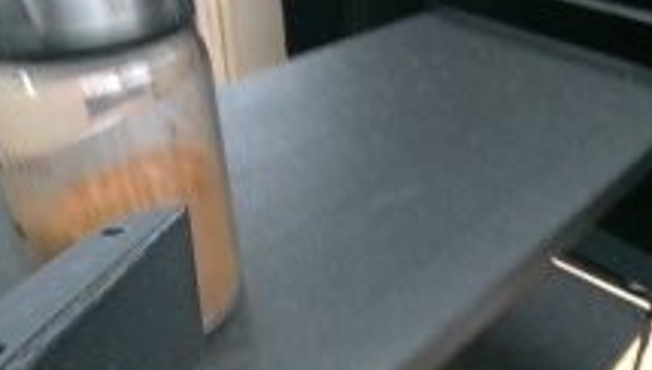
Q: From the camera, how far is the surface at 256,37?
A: 1881 millimetres
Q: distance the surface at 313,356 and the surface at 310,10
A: 1402 millimetres
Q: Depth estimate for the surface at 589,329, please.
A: 429 millimetres
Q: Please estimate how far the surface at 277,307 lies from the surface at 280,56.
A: 1747 millimetres
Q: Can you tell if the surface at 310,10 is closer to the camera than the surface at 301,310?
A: No
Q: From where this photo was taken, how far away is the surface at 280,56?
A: 1964 millimetres
